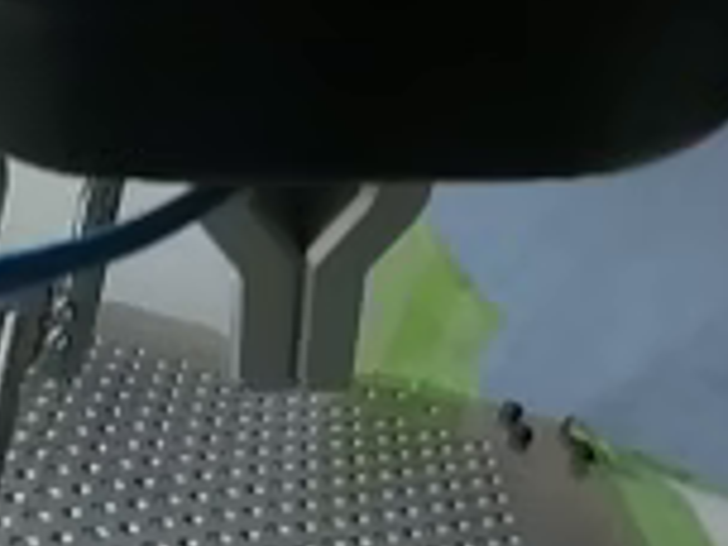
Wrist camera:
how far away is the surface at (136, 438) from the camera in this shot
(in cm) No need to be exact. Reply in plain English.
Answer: Close to 55 centimetres.
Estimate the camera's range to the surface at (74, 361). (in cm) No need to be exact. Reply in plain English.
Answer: Estimated at 30 centimetres.
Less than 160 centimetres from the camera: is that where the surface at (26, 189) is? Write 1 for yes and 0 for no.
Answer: 1
